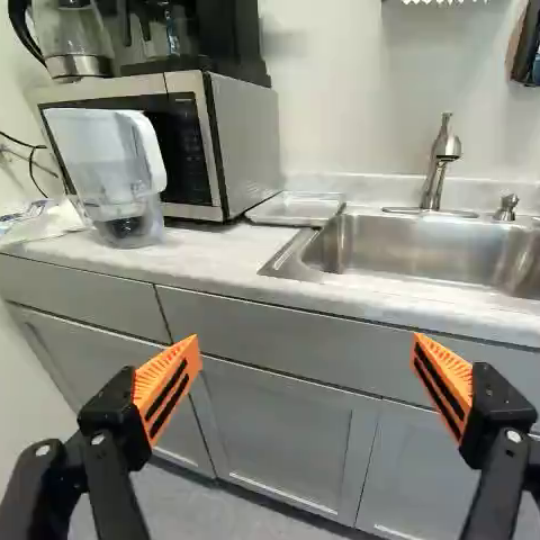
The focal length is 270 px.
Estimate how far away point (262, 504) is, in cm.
79.7
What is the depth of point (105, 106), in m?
0.57
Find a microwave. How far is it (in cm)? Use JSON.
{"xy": [214, 120], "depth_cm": 53.0}
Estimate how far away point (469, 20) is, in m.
0.63
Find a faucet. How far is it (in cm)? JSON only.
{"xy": [446, 151], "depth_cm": 51.7}
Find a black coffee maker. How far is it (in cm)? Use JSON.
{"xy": [159, 36], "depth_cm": 60.6}
